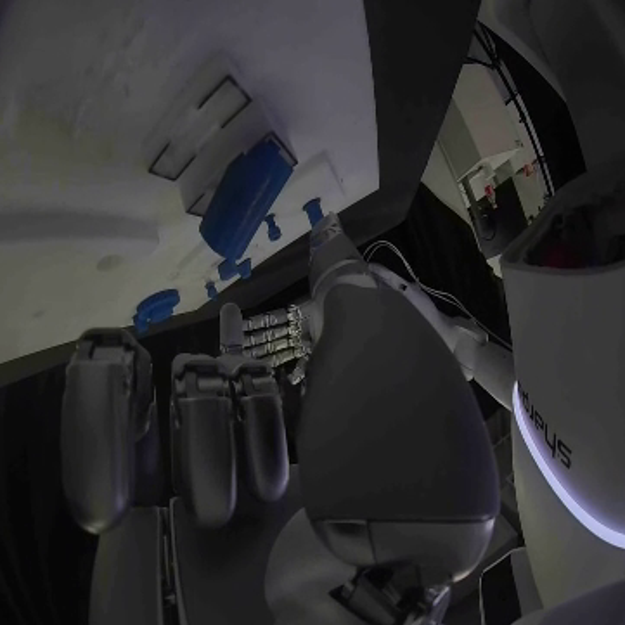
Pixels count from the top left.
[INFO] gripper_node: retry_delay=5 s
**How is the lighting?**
The image is dim, with much of the scene in shadow.

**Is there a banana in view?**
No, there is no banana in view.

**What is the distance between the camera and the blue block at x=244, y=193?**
~4.6 inches

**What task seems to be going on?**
Handling small parts on a table

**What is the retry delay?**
5 s

